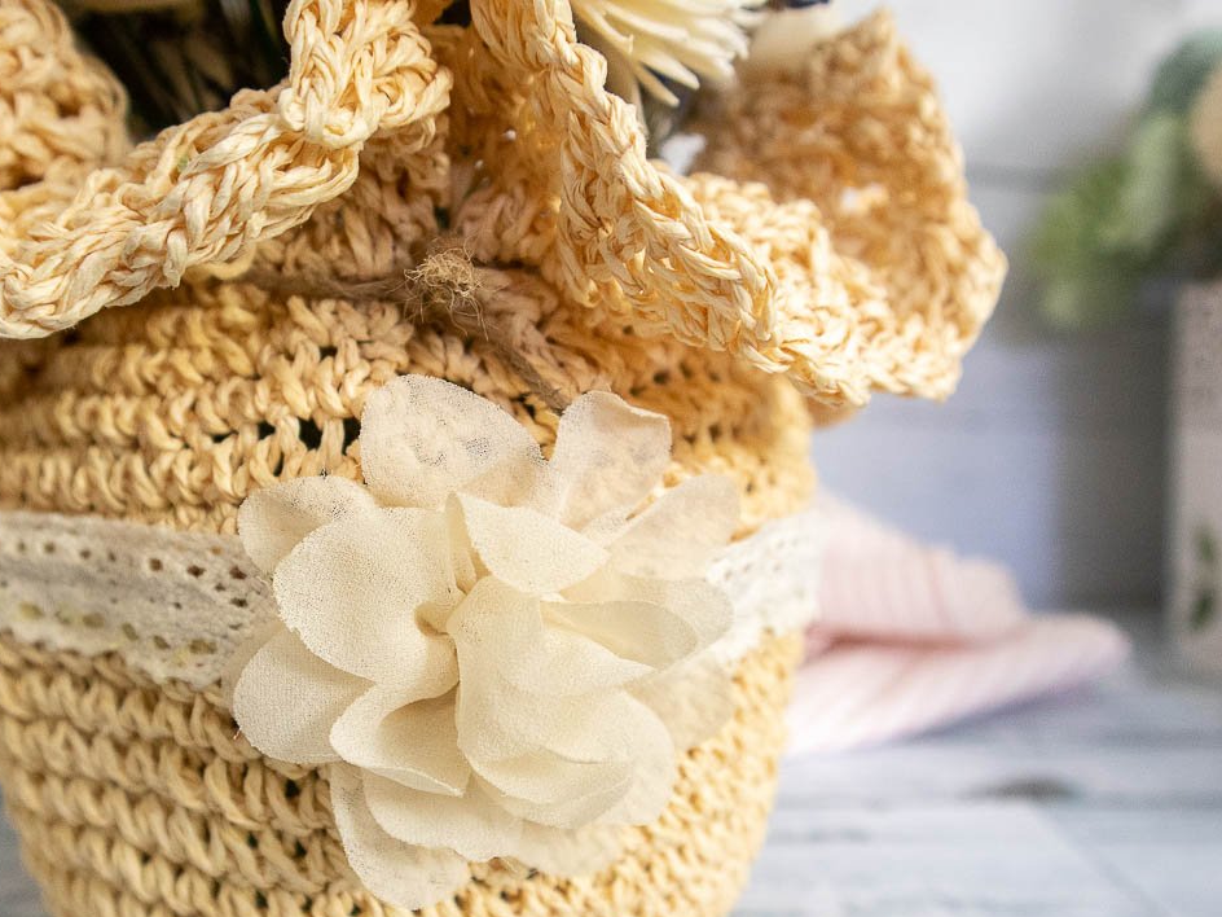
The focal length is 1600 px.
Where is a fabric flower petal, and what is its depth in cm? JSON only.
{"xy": [530, 646], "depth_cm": 21.0}
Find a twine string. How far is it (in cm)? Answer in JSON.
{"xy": [448, 306], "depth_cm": 22.1}
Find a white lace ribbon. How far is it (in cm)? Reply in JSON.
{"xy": [222, 586], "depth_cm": 22.5}
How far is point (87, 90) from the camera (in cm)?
23.8
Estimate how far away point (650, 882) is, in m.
0.247
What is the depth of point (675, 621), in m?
0.215
